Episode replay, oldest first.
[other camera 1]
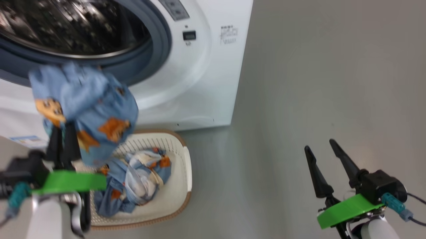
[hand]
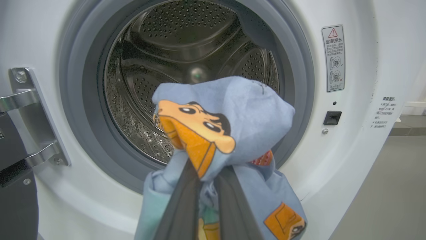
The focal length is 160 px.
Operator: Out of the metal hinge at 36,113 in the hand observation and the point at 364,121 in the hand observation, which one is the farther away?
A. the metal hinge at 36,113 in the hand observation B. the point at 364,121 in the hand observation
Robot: B
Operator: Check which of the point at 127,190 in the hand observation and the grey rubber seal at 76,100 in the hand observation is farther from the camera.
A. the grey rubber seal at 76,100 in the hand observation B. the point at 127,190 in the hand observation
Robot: B
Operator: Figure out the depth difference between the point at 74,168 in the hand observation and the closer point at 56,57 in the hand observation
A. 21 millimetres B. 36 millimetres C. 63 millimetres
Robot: C
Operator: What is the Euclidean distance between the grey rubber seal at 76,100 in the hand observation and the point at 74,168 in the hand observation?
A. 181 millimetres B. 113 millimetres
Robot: B
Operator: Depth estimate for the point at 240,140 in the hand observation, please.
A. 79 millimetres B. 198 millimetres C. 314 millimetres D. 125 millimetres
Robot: A
